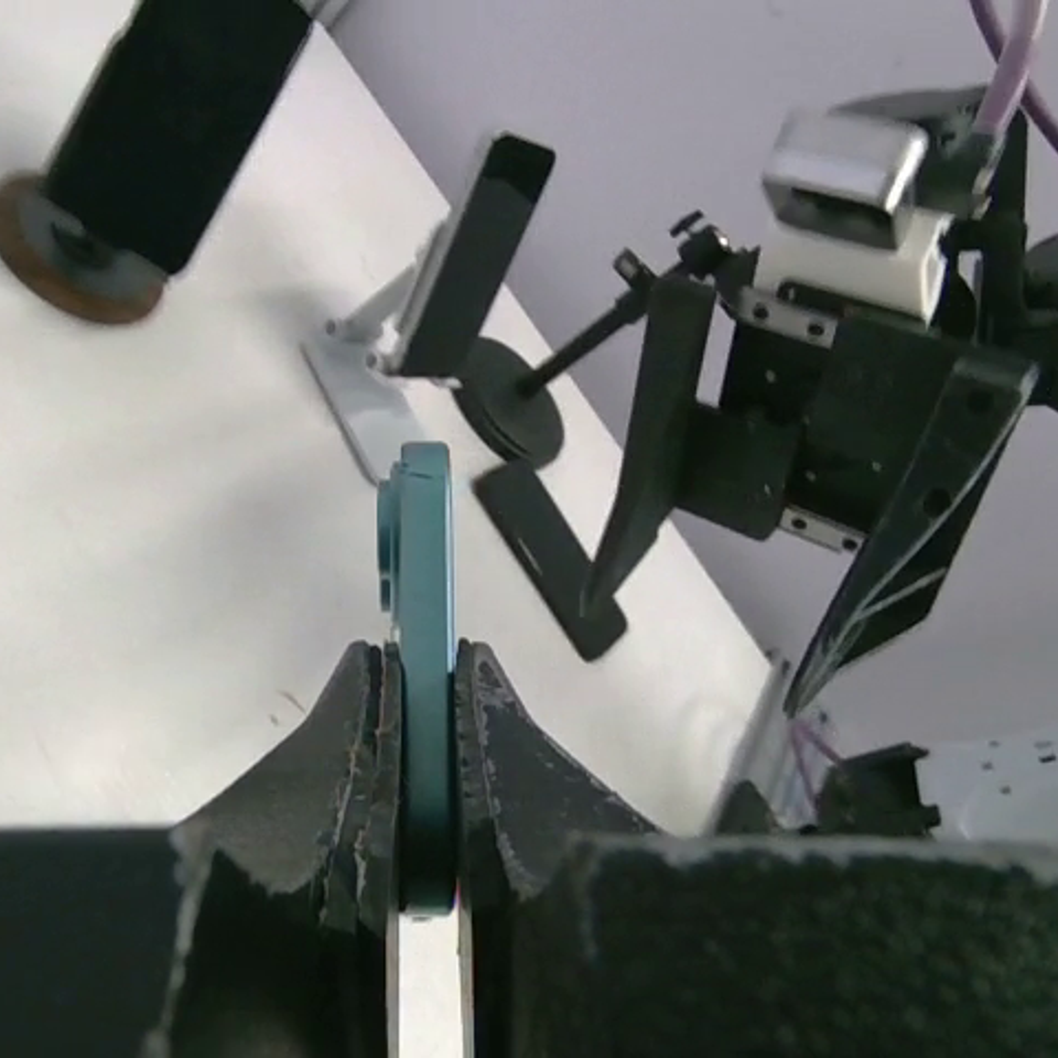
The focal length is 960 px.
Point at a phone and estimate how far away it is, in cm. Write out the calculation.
Pixel: (510, 490)
Opposite edges: (496, 469), (610, 649)
Apparent size = √((610 − 496)² + (649 − 469)²) = 213 px
True size ≈ 14.5 cm
Depth = focal length × true size ÷ apparent size = 960 × 14.5 ÷ 213 = 65.4 cm
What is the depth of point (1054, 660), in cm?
78.5
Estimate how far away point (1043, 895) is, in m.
0.03
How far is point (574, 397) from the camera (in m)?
0.82
